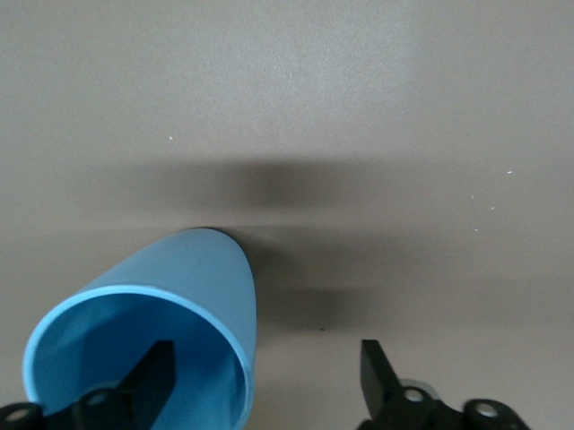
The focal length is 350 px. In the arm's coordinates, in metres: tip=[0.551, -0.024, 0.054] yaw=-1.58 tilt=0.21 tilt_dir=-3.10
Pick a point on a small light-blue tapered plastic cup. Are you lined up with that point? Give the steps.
Small light-blue tapered plastic cup: pixel (184, 290)
Spot straight below the gripper: (272, 283)
Gap right in the picture ≈ -0.025 m
Gap up in the picture ≈ 0.051 m, after correcting for the viewing angle (in raw pixels, the point is below the landing spot)
Picture right, in the arm's axes = (cos(yaw), sin(yaw)) = (cos(-1.58), sin(-1.58)) = (-0.009, -1.000)
Picture up, in the arm's axes = (-sin(yaw), cos(yaw)) = (1.000, -0.009)
Move = gap right · picture right + gap up · picture up = -0.025 · (-0.009, -1.000) + 0.051 · (1.000, -0.009) = (0.051, 0.025) m
Target = tip + move = (0.551, -0.024) + (0.051, 0.025) = (0.602, 0.001) m
Length of the move = √(0.051² + 0.025²) = 0.057 m
Lined up (within 0.02 m)? 0.057 ≥ 0.02, so no
